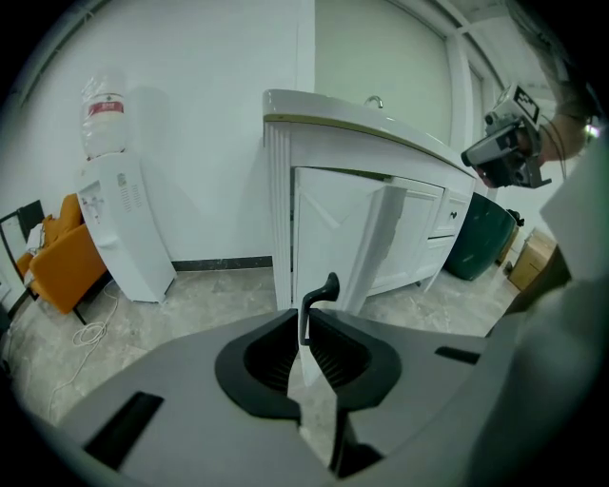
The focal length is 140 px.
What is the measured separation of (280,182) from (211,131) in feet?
2.046

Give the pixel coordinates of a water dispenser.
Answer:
[118, 219]

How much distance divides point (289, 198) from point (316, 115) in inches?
7.08

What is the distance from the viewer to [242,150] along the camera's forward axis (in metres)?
0.612

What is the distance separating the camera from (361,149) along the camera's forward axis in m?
0.287

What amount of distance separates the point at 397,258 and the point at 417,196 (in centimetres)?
25.4

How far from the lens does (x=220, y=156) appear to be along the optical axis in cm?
60.0

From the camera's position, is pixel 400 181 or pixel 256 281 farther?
pixel 256 281

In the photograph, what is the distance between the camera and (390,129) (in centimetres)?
25.1

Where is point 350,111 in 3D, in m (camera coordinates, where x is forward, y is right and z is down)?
(0.221, 0.094, -0.263)

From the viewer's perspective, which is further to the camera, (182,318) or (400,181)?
(182,318)

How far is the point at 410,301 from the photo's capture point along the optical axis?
72.0cm

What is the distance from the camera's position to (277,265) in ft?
1.355

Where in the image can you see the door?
(348,239)

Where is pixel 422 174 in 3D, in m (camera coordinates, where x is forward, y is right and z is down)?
(0.346, 0.370, -0.212)

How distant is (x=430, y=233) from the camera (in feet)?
1.612

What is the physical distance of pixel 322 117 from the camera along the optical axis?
0.220 m

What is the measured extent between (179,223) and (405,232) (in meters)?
1.147

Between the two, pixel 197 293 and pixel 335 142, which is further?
pixel 197 293
